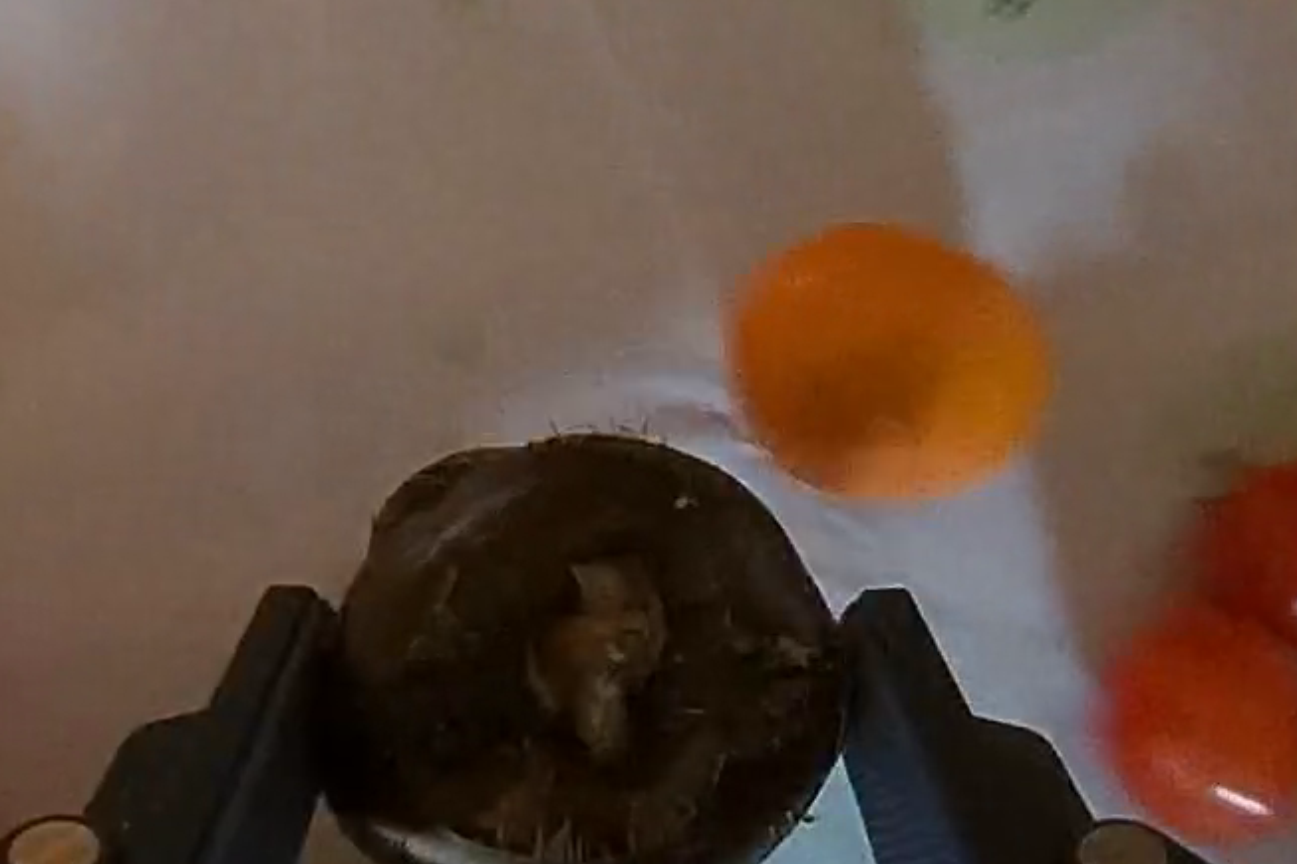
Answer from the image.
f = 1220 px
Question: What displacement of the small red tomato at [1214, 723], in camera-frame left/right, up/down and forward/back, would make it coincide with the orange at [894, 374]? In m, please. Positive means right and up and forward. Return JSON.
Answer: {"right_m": -0.036, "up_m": 0.040, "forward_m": 0.016}

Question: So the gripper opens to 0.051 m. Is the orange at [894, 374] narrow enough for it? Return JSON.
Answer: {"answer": true}

